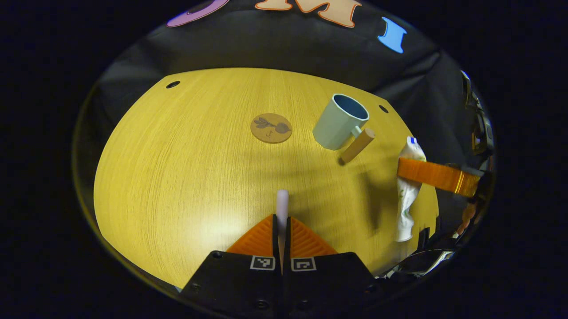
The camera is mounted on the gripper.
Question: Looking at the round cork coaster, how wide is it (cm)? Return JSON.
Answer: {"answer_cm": 8}

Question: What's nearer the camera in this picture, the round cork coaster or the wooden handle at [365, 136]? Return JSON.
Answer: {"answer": "wooden handle"}

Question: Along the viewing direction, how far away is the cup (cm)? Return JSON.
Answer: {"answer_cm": 20}

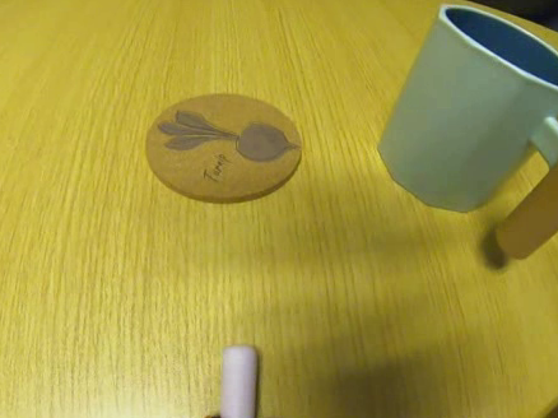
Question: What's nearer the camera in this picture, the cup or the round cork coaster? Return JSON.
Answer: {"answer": "cup"}

